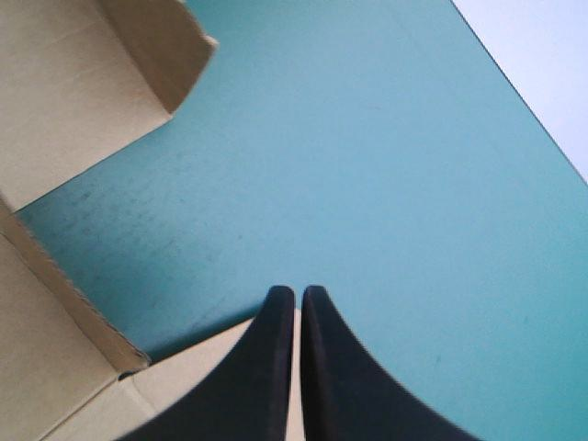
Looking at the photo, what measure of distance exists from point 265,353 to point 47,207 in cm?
19.0

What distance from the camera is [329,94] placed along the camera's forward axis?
297 mm

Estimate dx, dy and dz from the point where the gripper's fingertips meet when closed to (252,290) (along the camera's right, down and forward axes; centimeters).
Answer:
(-2.6, 2.2, 14.8)

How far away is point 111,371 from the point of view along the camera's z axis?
9.37 inches

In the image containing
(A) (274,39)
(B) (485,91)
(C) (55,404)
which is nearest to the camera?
(C) (55,404)

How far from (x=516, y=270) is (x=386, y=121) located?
0.528 feet

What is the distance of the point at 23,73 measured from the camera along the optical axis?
0.229 meters

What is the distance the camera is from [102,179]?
0.241 metres

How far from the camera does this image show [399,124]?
32.1cm

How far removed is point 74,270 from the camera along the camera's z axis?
234 millimetres

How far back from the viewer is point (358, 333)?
0.977 feet

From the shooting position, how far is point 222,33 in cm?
27.1

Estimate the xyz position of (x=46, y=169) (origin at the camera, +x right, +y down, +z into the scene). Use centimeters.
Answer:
(-12.5, -1.5, 23.2)

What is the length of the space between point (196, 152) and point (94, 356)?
0.394 feet

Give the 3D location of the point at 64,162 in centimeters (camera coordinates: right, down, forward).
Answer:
(-11.7, -1.9, 23.5)

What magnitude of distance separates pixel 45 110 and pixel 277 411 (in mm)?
220

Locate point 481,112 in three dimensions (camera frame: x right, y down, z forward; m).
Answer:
(0.146, -0.067, 0.354)

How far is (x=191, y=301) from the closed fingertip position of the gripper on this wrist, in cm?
14.9

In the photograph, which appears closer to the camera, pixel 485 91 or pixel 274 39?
pixel 274 39

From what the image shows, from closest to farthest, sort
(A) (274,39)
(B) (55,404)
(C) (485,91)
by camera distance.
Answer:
(B) (55,404) < (A) (274,39) < (C) (485,91)

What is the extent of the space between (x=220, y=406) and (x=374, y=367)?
0.028m

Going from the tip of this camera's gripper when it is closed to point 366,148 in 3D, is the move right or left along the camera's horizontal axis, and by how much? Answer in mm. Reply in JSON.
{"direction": "right", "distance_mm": 49}

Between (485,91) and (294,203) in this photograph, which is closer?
(294,203)

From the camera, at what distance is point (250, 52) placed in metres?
0.277

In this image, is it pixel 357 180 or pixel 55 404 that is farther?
pixel 357 180

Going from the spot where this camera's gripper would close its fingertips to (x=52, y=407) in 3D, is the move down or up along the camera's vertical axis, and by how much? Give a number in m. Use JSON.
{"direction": "down", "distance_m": 0.071}

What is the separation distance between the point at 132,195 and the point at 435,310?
0.218 m
